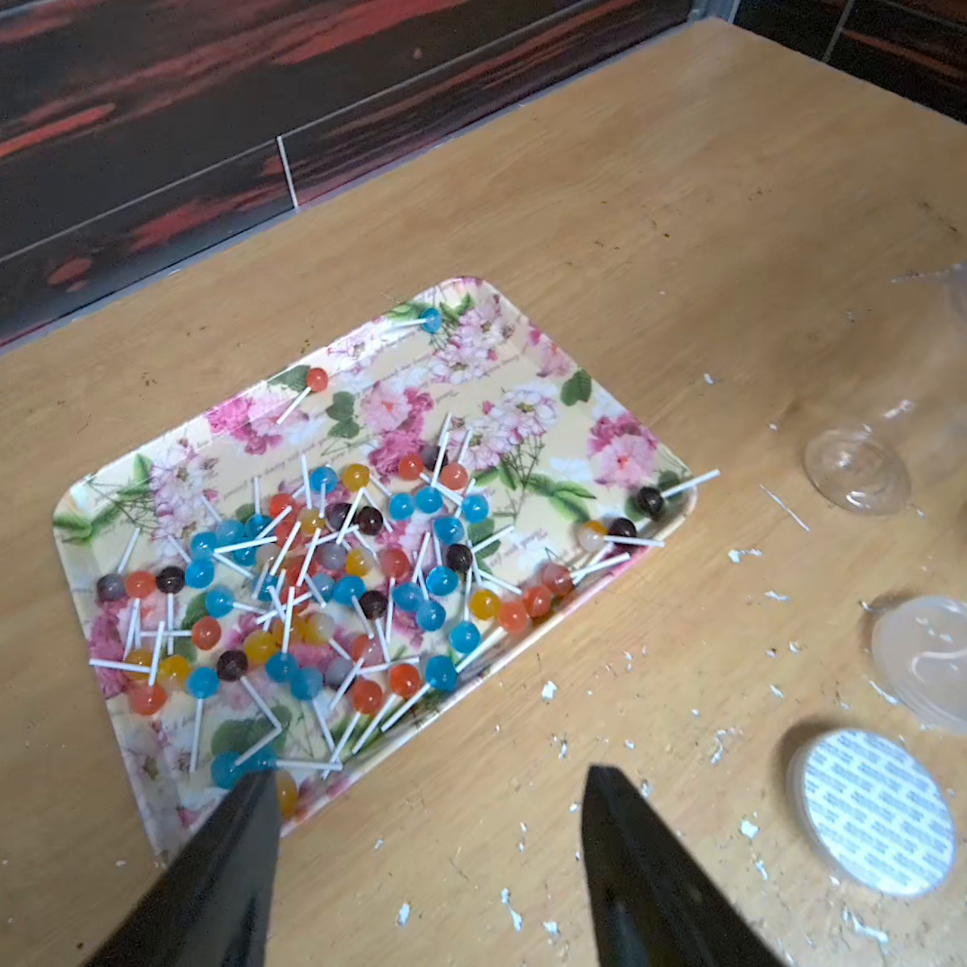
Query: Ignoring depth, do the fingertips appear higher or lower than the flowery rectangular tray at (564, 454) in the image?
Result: lower
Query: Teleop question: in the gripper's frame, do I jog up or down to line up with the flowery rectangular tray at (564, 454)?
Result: down
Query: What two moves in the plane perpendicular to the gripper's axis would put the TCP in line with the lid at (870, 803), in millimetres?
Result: right: 177 and down: 111
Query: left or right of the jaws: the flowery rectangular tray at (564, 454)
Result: right
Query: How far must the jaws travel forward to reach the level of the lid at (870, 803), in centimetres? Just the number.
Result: 7.5
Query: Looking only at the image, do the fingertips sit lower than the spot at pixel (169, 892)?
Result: no
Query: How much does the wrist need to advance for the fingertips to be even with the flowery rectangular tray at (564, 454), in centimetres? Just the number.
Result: 21.7
